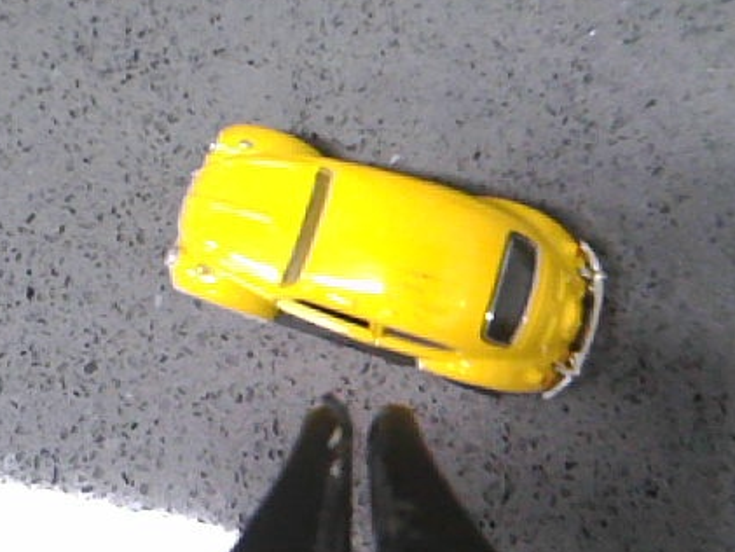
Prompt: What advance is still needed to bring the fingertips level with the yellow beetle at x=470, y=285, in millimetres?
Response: 77 millimetres.

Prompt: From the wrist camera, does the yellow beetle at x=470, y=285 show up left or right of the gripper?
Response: Right.

